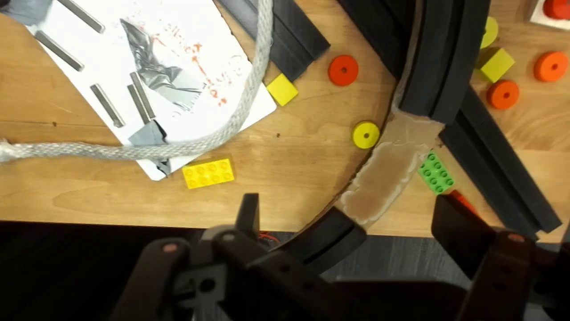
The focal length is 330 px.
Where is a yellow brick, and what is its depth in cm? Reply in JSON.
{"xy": [207, 172], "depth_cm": 44.8}
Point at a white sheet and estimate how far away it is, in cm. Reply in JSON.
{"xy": [102, 58], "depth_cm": 39.5}
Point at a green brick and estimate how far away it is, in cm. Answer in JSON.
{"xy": [437, 172], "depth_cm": 45.9}
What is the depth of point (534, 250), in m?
0.111
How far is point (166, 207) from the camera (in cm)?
48.2
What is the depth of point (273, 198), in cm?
48.3
